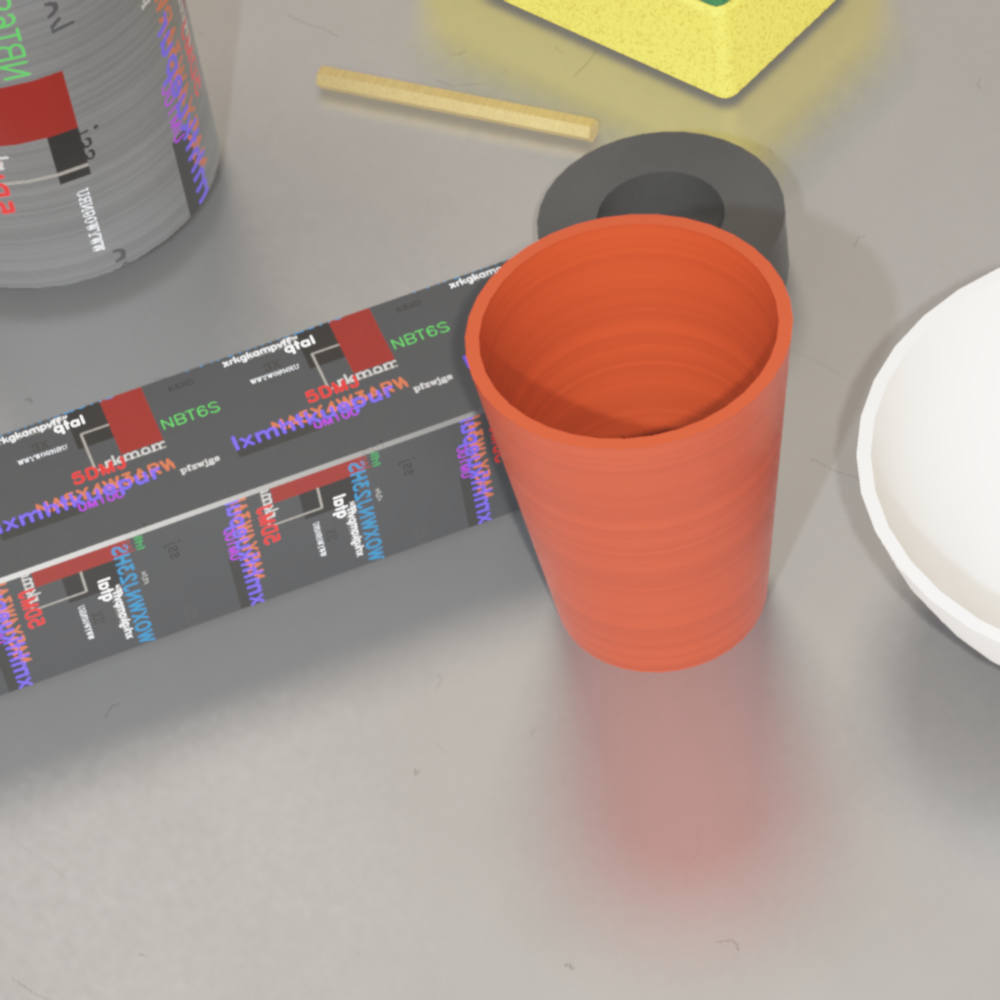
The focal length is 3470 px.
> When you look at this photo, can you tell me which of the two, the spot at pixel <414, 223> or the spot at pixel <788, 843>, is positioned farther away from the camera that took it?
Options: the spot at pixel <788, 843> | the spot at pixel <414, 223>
the spot at pixel <414, 223>
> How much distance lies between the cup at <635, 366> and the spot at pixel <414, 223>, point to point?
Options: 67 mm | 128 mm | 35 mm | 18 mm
128 mm
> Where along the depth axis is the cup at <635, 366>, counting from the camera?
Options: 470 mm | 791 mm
791 mm
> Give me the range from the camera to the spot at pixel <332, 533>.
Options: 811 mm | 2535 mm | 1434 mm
811 mm
